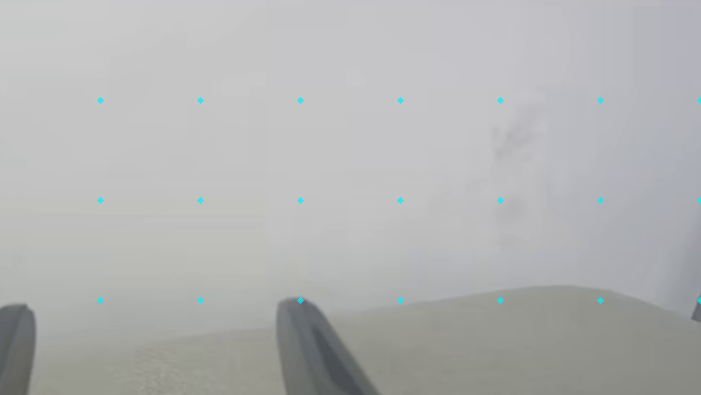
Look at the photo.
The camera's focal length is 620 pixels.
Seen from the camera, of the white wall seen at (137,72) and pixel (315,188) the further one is pixel (315,188).
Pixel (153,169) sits 56.6 cm from the camera.
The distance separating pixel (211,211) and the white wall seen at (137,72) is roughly 15.6 cm.
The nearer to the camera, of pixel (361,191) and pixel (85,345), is pixel (85,345).
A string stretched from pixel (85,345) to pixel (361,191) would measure 35.0 cm.
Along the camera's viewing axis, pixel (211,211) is 61.3 cm out.
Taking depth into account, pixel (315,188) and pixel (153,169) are 18.7 cm apart.
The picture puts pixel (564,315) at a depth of 57.8 cm.
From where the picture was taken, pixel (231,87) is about 59.5 cm away.
